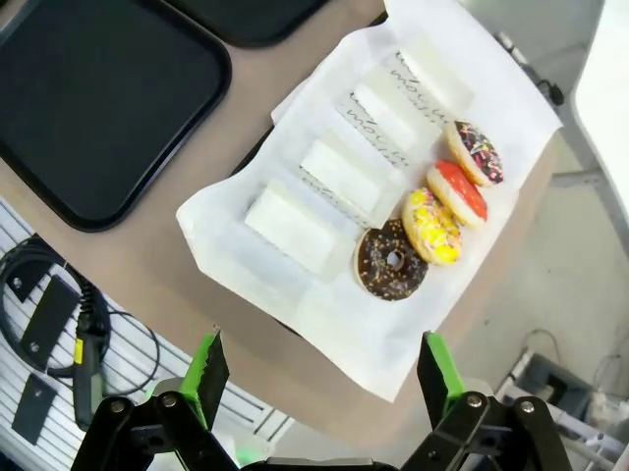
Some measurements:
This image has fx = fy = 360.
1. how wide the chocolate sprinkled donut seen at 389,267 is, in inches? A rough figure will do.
Around 3 inches.
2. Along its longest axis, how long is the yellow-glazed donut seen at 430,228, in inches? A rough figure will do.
Around 3 inches.
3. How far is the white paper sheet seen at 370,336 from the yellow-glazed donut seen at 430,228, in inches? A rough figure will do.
Around 6 inches.
